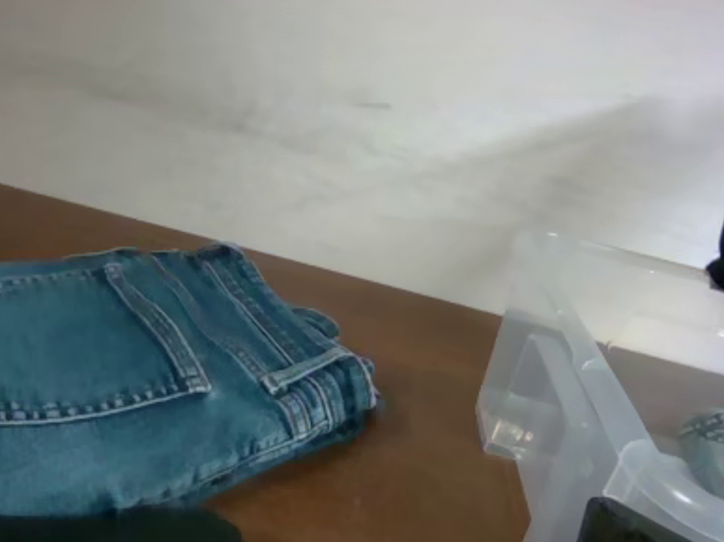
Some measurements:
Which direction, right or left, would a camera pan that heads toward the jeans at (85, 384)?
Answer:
Left.
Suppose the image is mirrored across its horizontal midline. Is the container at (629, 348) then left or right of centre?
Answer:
Right.
